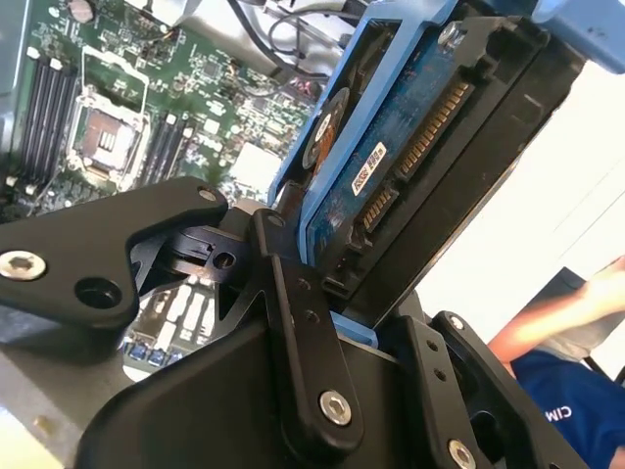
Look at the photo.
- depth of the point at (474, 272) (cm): 56.1
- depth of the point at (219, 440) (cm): 5.9
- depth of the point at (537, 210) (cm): 51.2
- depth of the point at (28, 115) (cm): 41.1
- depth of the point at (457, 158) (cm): 8.9
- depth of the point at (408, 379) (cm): 9.0
